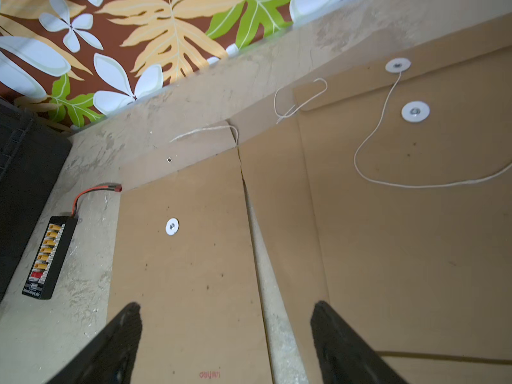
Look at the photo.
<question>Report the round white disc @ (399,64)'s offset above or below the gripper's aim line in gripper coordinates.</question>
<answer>up: 10.0 centimeters</answer>
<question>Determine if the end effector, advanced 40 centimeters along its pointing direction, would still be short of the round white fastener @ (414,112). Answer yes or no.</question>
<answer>no</answer>
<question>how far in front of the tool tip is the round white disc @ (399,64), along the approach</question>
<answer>23.6 centimeters</answer>
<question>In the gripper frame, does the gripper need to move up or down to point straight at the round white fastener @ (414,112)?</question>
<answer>up</answer>
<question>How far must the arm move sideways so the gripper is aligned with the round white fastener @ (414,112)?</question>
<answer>right: 20.6 centimeters</answer>
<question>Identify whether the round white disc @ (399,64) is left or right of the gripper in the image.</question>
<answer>right</answer>
